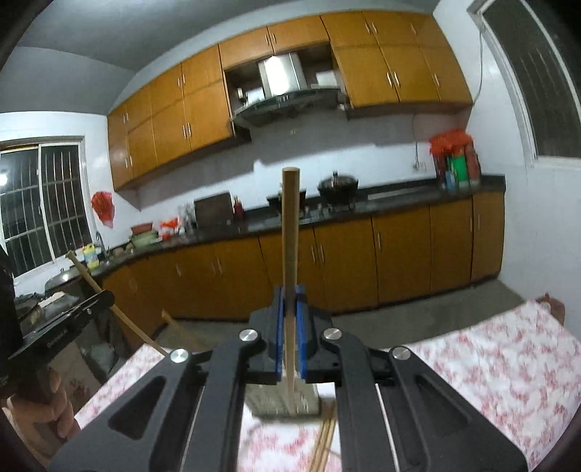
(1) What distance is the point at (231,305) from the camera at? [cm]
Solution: 172cm
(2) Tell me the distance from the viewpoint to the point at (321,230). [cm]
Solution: 144cm
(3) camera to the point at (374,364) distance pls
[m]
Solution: 0.07m
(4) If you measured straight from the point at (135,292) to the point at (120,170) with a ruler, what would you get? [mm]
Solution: 1344mm
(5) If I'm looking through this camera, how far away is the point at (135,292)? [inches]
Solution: 62in
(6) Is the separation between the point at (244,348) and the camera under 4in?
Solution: yes
